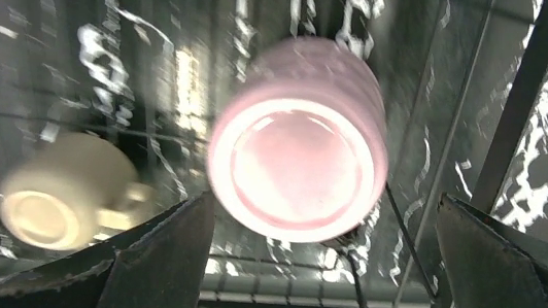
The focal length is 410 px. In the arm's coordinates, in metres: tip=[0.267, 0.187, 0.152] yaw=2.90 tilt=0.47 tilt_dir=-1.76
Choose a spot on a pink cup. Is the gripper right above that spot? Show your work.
Pink cup: at (299, 152)
Going straight down, the gripper lands at: (325, 168)
Offset right in the image ≈ -0.011 m
Offset up in the image ≈ 0.008 m
Image right, in the arm's axes = (cos(yaw), sin(yaw)) = (cos(2.90), sin(2.90)) = (-0.971, 0.239)
Image up, in the arm's axes = (-sin(yaw), cos(yaw)) = (-0.239, -0.971)
Move = offset right × image right + offset up × image up = -0.011 × (-0.971, 0.239) + 0.008 × (-0.239, -0.971) = (0.009, -0.010) m
Target = tip + move = (0.267, 0.187) + (0.009, -0.010) = (0.276, 0.177) m
Length of the move = √(0.009² + (-0.010)²) = 0.013 m
Lined up (within 0.02 m)? 0.013 < 0.02, so yes
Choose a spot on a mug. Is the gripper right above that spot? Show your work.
Mug: at (79, 186)
Going straight down, the gripper lands at: (325, 168)
Offset right in the image ≈ -0.146 m
Offset up in the image ≈ -0.032 m
Image right, in the arm's axes = (cos(yaw), sin(yaw)) = (cos(2.90), sin(2.90)) = (-0.971, 0.239)
Image up, in the arm's axes = (-sin(yaw), cos(yaw)) = (-0.239, -0.971)
Move = offset right × image right + offset up × image up = -0.146 × (-0.971, 0.239) + (-0.032) × (-0.239, -0.971) = (0.149, -0.004) m
Target = tip + move = (0.267, 0.187) + (0.149, -0.004) = (0.416, 0.183) m
Length of the move = √(0.149² + (-0.004)²) = 0.149 m
Lined up (within 0.02 m)? 0.149 ≥ 0.02, so no
